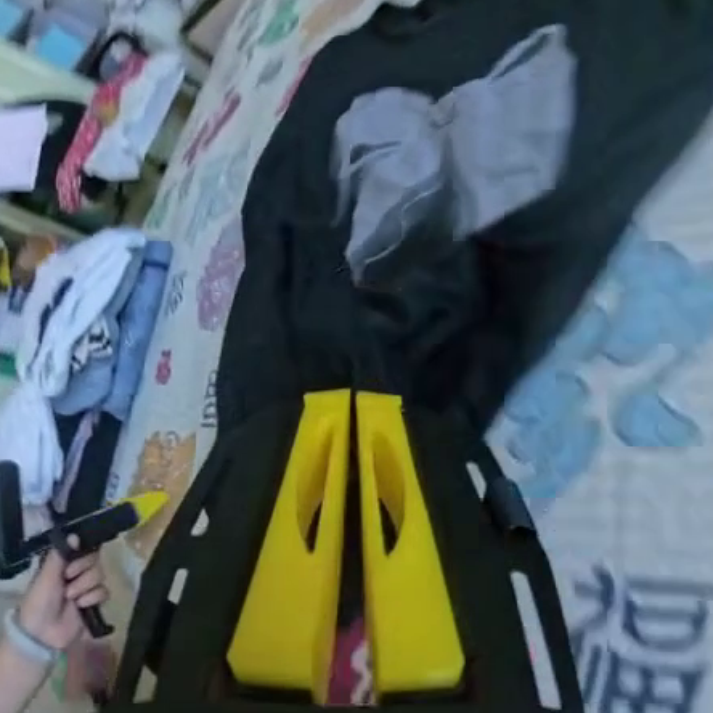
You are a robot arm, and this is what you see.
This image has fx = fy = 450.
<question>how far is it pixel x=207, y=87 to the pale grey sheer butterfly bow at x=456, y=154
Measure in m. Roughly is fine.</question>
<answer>Approximately 0.82 m.</answer>
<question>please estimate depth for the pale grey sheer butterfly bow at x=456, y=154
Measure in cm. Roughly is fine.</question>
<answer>Approximately 27 cm.</answer>
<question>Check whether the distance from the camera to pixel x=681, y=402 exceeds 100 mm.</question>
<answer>Yes.</answer>
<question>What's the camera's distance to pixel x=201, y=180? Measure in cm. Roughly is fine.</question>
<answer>Approximately 59 cm.</answer>
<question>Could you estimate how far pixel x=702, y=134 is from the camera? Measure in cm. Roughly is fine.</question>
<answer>Approximately 17 cm.</answer>
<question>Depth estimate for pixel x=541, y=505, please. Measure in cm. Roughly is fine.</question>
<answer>Approximately 18 cm.</answer>
